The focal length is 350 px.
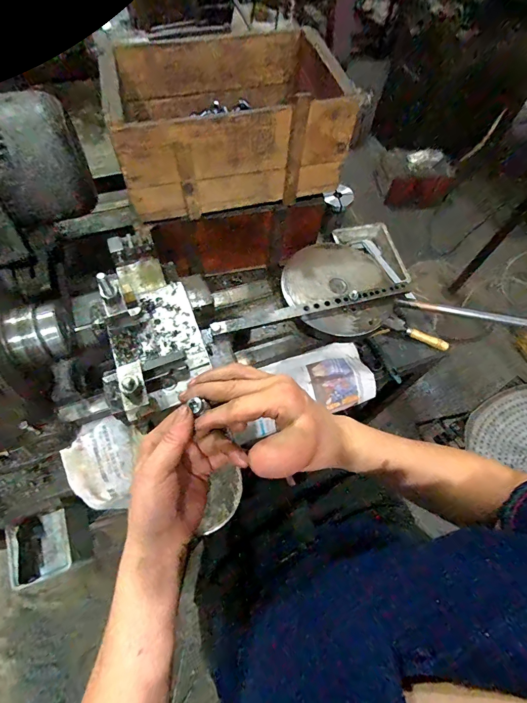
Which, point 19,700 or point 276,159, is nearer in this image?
point 276,159

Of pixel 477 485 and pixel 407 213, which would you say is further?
pixel 407 213

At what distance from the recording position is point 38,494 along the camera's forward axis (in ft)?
1.878

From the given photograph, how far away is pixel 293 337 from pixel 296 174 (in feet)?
0.893

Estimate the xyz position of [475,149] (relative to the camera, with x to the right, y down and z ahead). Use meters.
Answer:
(1.099, -1.044, 1.797)

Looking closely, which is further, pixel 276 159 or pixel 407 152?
pixel 407 152

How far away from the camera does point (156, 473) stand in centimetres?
26.5

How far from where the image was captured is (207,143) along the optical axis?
1.619 ft

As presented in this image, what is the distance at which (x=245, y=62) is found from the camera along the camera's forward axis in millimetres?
609

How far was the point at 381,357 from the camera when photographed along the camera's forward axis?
0.665 m

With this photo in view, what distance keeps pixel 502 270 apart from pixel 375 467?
190.1 centimetres

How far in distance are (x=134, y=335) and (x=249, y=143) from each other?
32.9 centimetres

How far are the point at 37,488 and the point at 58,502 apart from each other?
4.1 centimetres

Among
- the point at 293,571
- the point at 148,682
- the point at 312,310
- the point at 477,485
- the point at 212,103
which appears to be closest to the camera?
the point at 148,682

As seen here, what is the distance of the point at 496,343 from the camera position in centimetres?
155.9

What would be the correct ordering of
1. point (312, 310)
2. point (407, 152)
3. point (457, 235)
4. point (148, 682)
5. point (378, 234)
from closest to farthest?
point (148, 682) → point (312, 310) → point (378, 234) → point (457, 235) → point (407, 152)

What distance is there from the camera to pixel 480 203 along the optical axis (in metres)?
1.642

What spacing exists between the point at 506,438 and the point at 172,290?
696 millimetres

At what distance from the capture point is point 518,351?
1547 mm

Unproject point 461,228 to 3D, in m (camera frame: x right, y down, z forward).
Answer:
(0.990, -0.616, 1.734)

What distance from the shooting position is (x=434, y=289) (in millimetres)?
1781

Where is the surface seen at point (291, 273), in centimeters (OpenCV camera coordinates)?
(4.7, -13.1, 58.4)

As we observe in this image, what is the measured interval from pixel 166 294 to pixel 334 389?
33.5cm
